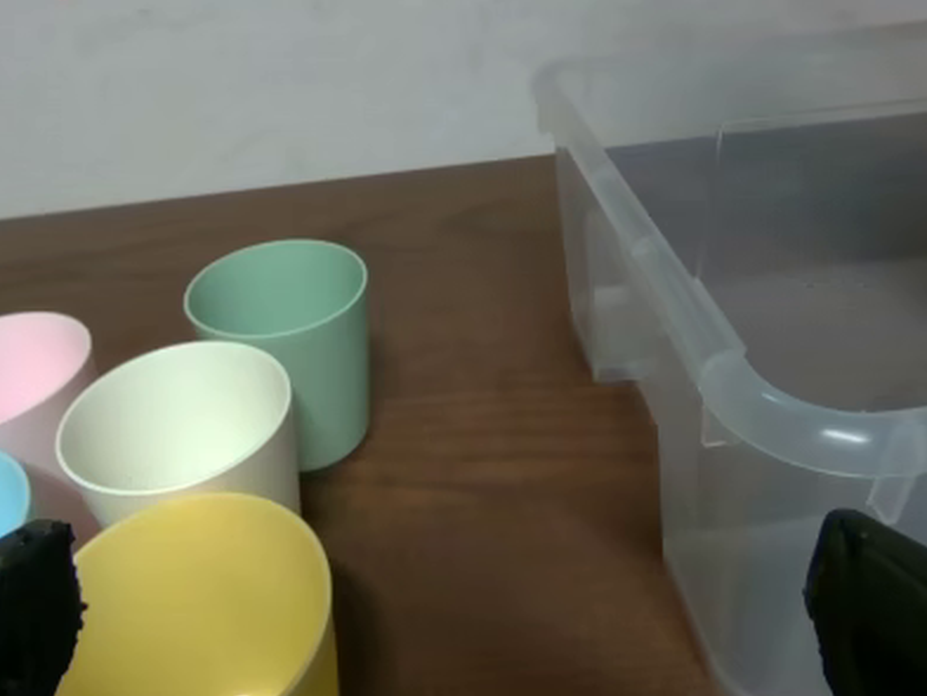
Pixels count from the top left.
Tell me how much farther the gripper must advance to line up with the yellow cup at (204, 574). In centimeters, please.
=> Looks like 9.5 cm.
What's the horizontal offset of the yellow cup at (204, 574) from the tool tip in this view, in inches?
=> Close to 2.6 in to the left.
